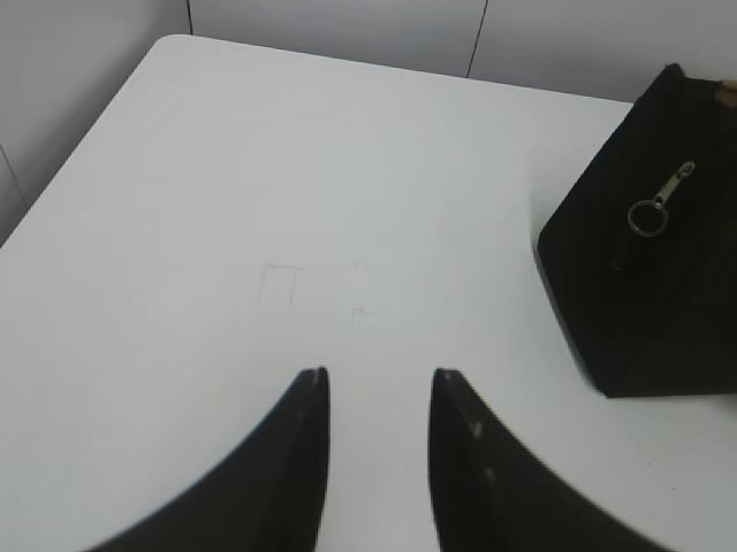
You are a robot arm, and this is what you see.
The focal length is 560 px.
So how far is pixel [359, 492] from pixel [645, 109]?
a) 16.4 centimetres
b) 32.0 centimetres
b)
I need to know if pixel [382, 161] is closer than 45 centimetres to the camera.
a) No
b) Yes
a)
How far does pixel [89, 161] lie from the point of view of this shot?
a) 57.0 centimetres
b) 106.1 centimetres
c) 30.6 centimetres
d) 197.7 centimetres
a)
Find the depth of pixel [359, 492].
a) 17.5 centimetres
b) 8.5 centimetres
c) 36.1 centimetres
d) 74.4 centimetres
c)
Let me know the depth of pixel [226, 508].
a) 6.9 centimetres
b) 3.3 centimetres
a)
Which is farther from the spot the photo was taken from, pixel [645, 109] or pixel [476, 45]?
a) pixel [645, 109]
b) pixel [476, 45]
b)
How far into the scene is pixel [678, 488], counting from the camera?
a) 19.7 centimetres
b) 139.1 centimetres
c) 37.8 centimetres
d) 72.5 centimetres
c)
Any idea how far pixel [678, 488] is from pixel [382, 161]?
a) 39.7 centimetres
b) 59.4 centimetres
c) 133.6 centimetres
d) 89.1 centimetres
a)
